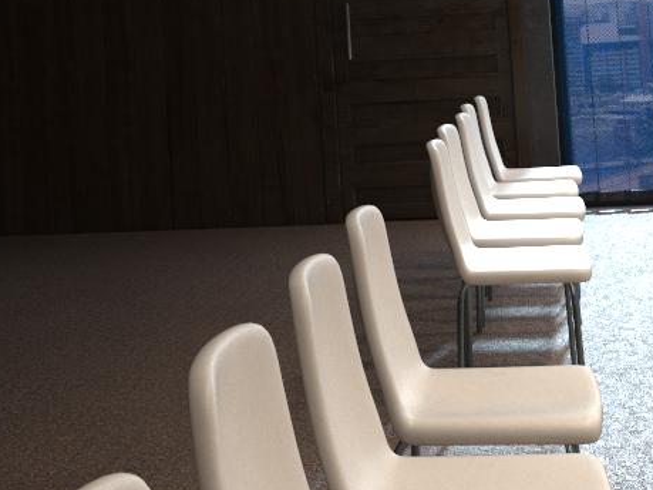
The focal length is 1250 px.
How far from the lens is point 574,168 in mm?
6917

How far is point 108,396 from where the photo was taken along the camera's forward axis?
4.97 m

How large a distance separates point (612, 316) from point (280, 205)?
11.4 feet

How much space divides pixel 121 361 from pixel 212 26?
3.63 m

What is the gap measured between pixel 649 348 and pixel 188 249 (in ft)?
12.0

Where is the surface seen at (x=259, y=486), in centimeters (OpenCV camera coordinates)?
(-10, 34, 197)

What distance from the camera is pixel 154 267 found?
7.52 meters

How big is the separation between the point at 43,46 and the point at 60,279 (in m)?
2.20

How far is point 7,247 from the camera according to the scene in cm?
860

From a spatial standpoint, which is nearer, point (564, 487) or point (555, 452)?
point (564, 487)

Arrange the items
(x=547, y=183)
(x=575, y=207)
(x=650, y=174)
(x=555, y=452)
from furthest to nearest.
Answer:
(x=650, y=174) > (x=547, y=183) > (x=575, y=207) > (x=555, y=452)

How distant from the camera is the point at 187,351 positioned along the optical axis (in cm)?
555

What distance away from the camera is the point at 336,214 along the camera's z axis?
8.60 m

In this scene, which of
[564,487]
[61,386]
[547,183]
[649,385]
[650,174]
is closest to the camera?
[564,487]

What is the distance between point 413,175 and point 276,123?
0.99 meters

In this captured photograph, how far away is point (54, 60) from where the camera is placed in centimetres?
880

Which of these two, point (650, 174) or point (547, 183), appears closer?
point (547, 183)

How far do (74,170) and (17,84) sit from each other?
2.40 ft

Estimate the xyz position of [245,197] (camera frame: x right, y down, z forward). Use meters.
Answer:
(-0.55, -0.33, 8.70)

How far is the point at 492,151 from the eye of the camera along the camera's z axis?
6.67 meters

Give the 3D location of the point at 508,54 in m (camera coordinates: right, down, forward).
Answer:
(1.21, -1.23, 8.21)

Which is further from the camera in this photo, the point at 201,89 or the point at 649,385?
the point at 201,89

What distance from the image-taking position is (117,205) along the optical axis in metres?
8.89
